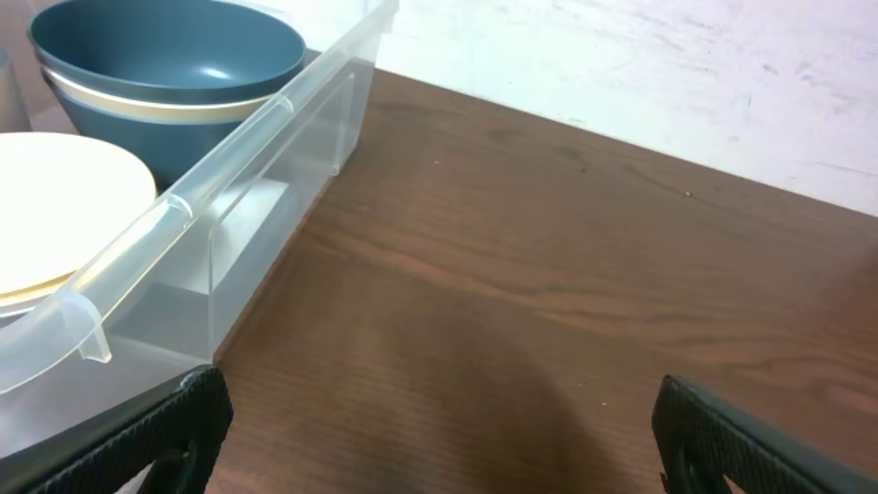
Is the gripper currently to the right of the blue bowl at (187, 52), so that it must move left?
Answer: yep
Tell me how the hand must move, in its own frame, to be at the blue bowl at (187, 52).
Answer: left by 21.1cm, up by 6.4cm and forward by 33.3cm
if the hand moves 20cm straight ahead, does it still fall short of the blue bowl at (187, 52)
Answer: yep
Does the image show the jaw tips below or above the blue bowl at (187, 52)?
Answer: below
